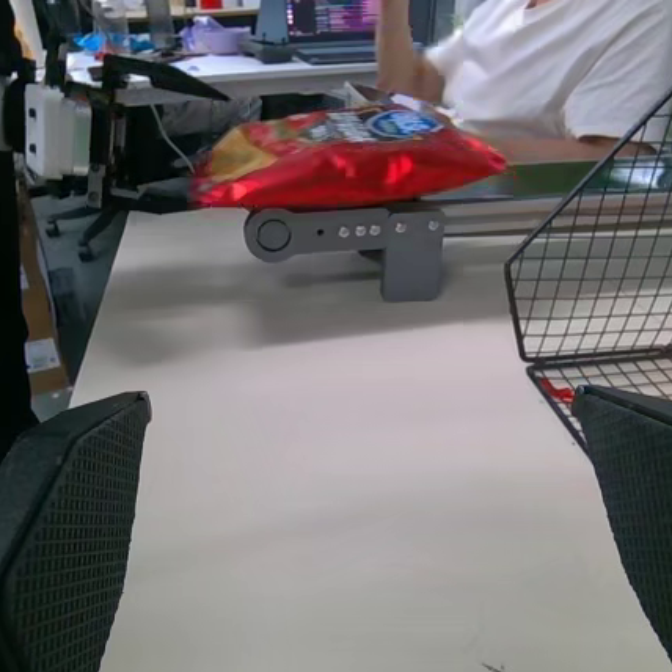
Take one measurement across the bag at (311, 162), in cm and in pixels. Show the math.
True size ≈ 20.2 cm
Edges: (199, 177), (483, 141)
Apparent size = √((483 − 199)² + (177 − 141)²) = 286 px
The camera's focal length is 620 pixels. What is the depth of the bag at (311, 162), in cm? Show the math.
Depth = focal length × true size / apparent size = 620 × 20.2 / 286 = 43.8 cm
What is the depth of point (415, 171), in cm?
41.2
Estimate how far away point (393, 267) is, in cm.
44.4
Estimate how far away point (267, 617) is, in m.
0.240
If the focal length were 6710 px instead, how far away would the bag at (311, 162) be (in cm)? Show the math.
Depth = focal length × true size / apparent size = 6710 × 20.2 / 286 = 473.9 cm
